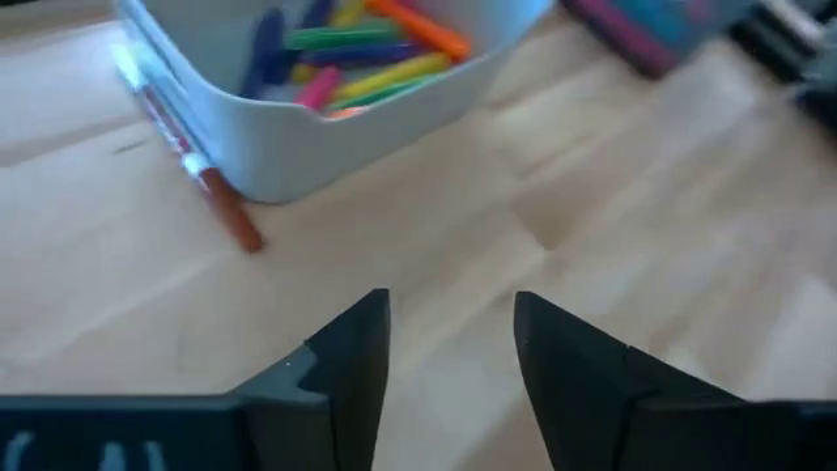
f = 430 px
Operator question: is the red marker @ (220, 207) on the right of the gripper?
no

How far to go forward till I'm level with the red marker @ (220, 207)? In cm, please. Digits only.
9.9

